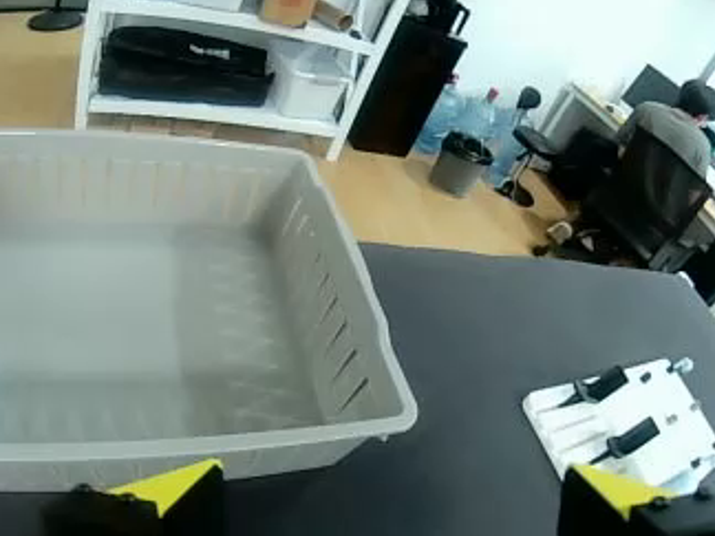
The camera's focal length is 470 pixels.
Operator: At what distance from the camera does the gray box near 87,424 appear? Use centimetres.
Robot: 22.4 cm.
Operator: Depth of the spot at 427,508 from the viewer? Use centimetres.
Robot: The spot at 427,508 sits about 25.8 cm away.
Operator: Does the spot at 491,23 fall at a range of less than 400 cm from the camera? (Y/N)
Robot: Y
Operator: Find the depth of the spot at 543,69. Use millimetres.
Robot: I'd say 2377 mm.
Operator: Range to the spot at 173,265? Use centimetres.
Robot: The camera is 33.4 cm from the spot at 173,265.
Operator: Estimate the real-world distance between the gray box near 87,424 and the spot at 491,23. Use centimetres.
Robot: 247.7 cm
